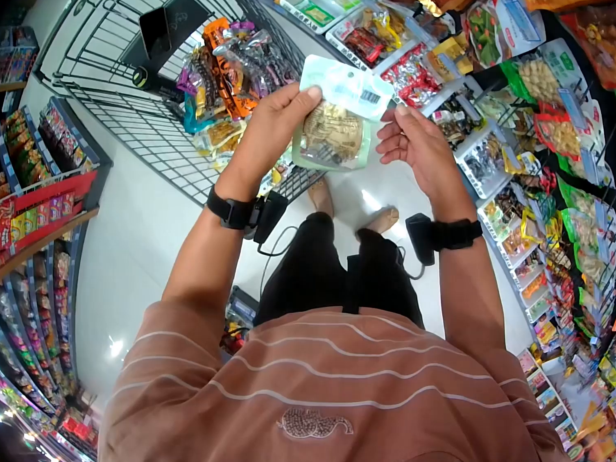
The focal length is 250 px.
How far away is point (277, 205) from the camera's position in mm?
327

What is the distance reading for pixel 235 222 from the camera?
1.003 ft

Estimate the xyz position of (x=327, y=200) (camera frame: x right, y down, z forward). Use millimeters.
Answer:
(89, -138, 1152)

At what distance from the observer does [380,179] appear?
118.8cm

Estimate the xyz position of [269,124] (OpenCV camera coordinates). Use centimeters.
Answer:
(-4.4, -11.9, 26.4)

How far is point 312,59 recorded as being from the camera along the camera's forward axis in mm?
247

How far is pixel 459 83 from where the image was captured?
2.457 feet

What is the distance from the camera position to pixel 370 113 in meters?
0.27

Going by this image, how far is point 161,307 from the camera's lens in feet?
0.74

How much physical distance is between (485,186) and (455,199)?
93.3 cm

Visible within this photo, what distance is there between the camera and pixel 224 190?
0.925 feet

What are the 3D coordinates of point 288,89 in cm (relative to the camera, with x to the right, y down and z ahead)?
(-2.5, -16.9, 26.8)

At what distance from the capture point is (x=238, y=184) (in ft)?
0.92

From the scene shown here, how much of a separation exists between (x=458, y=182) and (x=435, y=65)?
579 mm
